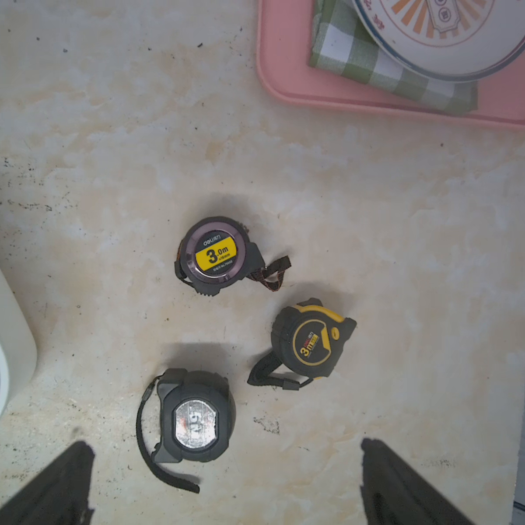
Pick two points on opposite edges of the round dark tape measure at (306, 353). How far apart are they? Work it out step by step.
Physical size: about 6.2 cm
Edges: (271, 335), (333, 368)
Apparent size = sqrt((333 - 271)^2 + (368 - 335)^2) = 70 px
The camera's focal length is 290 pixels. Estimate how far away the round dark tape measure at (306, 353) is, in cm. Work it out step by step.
Distance = focal length * physical size / apparent size = 290 * 6.2 / 70 = 25.7 cm
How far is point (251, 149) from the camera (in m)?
0.276
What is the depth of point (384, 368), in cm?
30.4
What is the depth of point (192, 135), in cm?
27.0
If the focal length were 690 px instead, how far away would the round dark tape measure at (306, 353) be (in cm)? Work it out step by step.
Distance = focal length * physical size / apparent size = 690 * 6.2 / 70 = 61.1 cm
